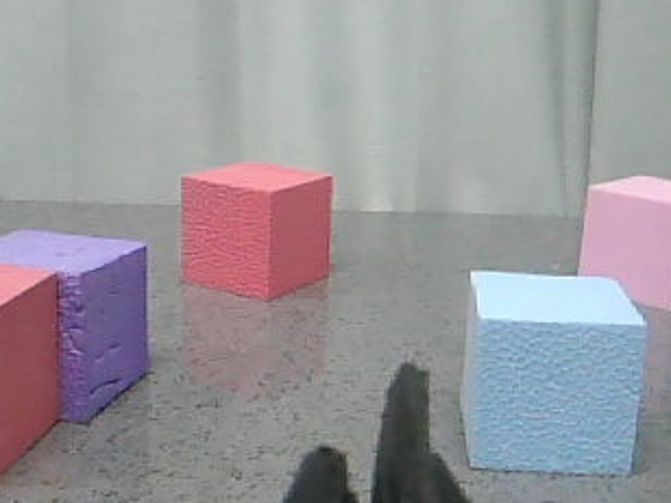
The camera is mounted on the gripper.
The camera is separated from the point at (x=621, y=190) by 60.3 centimeters.
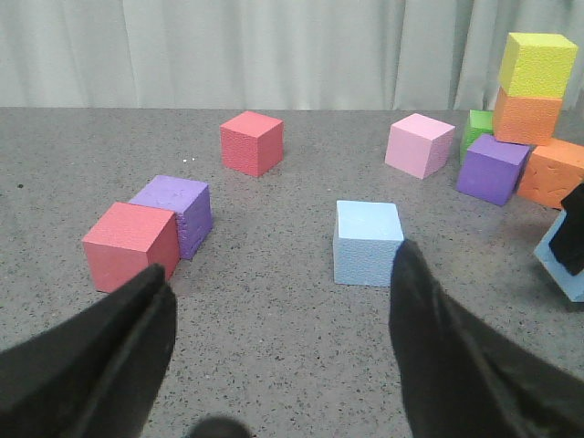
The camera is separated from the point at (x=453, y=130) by 60.2 centimeters.
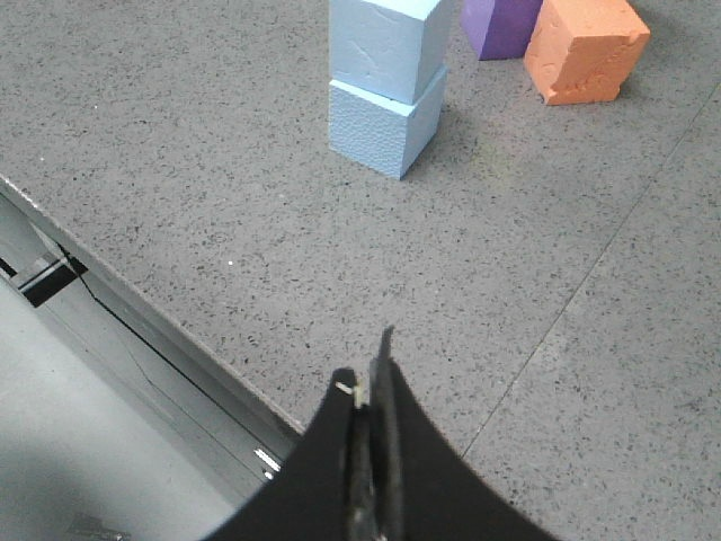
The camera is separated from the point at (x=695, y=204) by 39.7 centimeters.
